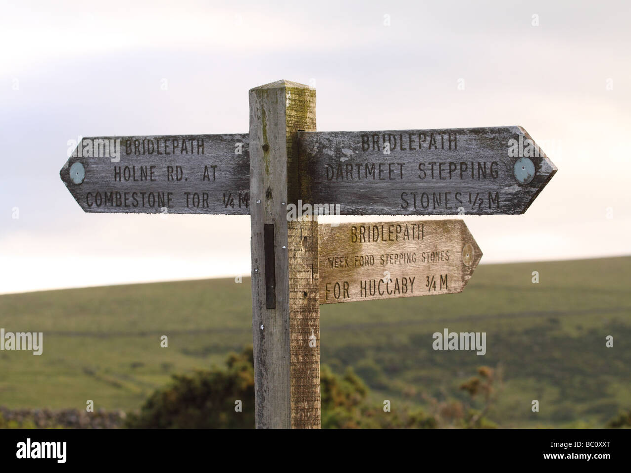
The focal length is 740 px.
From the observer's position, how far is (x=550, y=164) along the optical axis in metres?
3.43

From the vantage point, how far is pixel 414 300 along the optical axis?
40985 mm

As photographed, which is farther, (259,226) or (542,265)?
(542,265)

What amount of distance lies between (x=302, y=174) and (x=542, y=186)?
48.9 inches

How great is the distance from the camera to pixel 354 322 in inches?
1416

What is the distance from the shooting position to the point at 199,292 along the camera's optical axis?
140 feet

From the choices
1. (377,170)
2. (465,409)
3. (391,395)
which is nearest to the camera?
(377,170)

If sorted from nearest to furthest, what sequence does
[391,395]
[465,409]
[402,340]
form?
1. [465,409]
2. [391,395]
3. [402,340]

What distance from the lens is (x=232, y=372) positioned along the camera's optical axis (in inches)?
449

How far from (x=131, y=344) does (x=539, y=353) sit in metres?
17.7

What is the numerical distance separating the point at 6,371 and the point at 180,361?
657 cm

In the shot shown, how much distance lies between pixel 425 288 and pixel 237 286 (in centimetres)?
3921

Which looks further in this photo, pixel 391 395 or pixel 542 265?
pixel 542 265

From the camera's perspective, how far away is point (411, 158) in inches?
147

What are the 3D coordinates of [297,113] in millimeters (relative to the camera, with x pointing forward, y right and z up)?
(4015, -96, 665)

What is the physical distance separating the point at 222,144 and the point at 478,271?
46682 millimetres

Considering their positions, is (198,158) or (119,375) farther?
(119,375)

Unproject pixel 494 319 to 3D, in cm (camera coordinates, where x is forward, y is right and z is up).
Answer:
(3612, 871, -403)

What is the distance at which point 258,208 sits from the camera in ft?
13.1

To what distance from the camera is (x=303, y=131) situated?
4.00 meters

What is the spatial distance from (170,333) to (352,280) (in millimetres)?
31982

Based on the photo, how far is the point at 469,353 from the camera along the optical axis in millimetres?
32145

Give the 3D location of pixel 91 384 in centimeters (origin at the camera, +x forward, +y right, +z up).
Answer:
(2698, -813, -539)
